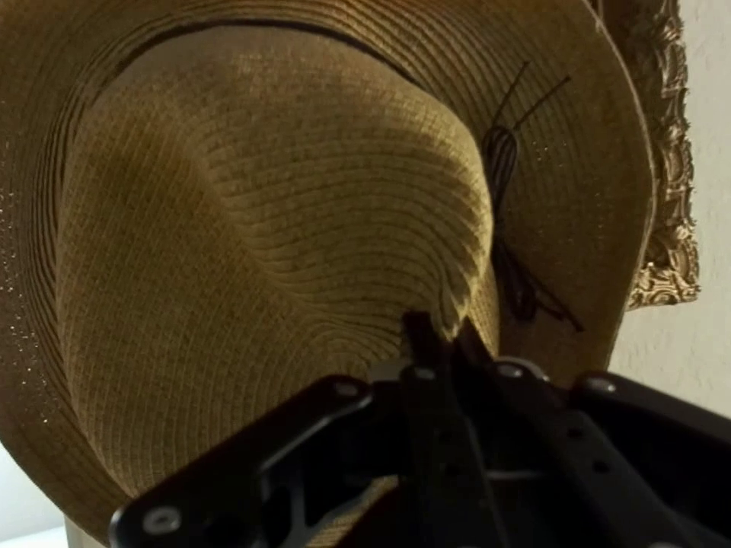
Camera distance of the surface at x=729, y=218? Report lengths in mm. 505 millimeters
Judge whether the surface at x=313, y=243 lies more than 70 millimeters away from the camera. Yes
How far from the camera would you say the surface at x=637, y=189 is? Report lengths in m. 0.18 meters
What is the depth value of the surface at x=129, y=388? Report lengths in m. 0.19 meters
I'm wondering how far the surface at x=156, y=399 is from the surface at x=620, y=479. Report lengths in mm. 147 millimeters
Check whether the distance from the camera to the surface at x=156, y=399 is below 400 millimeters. Yes
